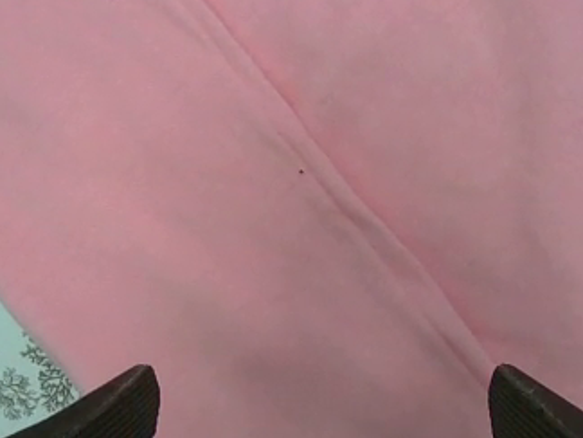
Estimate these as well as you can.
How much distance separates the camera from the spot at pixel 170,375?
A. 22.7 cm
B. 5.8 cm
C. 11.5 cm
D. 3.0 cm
A
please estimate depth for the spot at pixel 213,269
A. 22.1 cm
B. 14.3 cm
A
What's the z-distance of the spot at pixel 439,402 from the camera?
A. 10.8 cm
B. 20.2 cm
B
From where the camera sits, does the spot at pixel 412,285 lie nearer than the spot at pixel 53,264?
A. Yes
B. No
A
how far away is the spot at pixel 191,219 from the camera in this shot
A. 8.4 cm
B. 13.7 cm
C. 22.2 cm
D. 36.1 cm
C
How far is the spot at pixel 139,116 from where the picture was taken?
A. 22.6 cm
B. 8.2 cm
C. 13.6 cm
A
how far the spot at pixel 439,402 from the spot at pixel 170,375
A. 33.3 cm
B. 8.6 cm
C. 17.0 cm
B
